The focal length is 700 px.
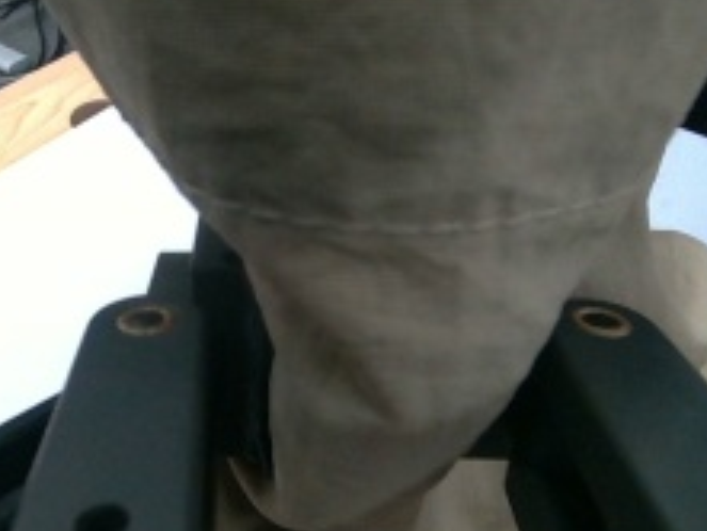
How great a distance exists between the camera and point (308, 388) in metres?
0.076

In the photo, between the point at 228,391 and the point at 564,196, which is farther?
the point at 228,391

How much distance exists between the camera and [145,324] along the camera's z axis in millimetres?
83

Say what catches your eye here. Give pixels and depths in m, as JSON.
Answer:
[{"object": "tan cloth", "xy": [395, 222], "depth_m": 0.063}]

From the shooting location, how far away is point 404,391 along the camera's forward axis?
0.073 meters

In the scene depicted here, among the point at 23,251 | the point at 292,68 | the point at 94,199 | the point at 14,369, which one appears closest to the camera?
the point at 292,68

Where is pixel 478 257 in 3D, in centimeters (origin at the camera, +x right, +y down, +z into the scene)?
(1.2, -0.1, 6.7)

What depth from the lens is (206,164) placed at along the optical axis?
0.202 ft

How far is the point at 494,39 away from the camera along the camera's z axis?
5.3 cm

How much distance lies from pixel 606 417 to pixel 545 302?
0.013 meters

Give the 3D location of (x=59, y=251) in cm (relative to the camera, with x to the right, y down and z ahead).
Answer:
(-16.3, -0.8, 37.1)

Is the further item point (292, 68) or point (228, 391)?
point (228, 391)

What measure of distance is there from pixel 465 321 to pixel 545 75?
2.5 cm

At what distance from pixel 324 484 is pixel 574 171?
4.7 cm

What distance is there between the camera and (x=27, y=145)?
0.458 meters

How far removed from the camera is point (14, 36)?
1.688 metres

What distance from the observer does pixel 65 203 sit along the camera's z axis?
0.398m
